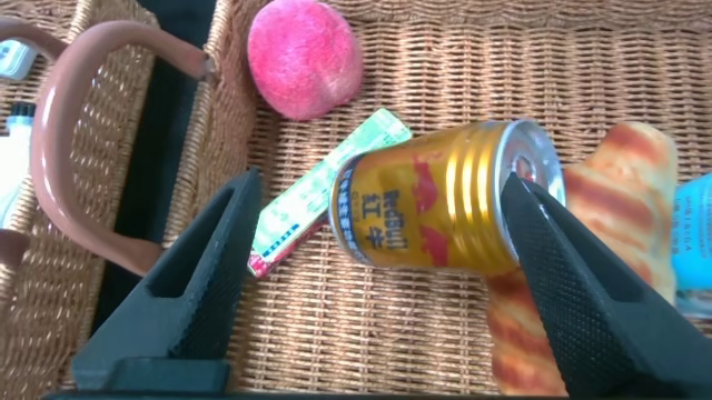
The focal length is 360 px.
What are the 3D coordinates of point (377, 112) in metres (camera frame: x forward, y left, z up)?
(0.231, -0.015, 0.058)

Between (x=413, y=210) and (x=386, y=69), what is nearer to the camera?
(x=413, y=210)

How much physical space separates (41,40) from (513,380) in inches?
10.83

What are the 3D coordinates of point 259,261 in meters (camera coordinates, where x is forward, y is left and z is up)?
(0.214, 0.056, -0.034)

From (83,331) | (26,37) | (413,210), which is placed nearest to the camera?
(413,210)

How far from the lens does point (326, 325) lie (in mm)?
221

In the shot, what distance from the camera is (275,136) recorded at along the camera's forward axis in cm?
25.7

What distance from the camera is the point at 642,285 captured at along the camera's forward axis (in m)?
0.084

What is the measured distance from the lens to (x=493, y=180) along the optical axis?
128 mm

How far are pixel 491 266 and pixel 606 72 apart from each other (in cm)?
20.3

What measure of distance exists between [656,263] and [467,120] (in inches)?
5.58

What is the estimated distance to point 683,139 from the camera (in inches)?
9.15

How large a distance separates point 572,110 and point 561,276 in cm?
19.6

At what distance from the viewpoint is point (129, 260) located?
15.7 cm

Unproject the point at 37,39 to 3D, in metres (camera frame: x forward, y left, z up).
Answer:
(0.176, 0.155, 0.080)

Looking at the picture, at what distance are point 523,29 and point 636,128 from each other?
0.138 m

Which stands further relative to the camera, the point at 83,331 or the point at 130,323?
the point at 83,331

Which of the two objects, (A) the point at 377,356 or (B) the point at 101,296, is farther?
(B) the point at 101,296

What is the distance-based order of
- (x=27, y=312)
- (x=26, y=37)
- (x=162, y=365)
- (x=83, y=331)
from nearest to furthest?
1. (x=162, y=365)
2. (x=26, y=37)
3. (x=27, y=312)
4. (x=83, y=331)

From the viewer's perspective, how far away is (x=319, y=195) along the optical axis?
0.221m

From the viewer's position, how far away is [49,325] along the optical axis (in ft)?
0.674

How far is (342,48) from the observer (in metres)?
0.206
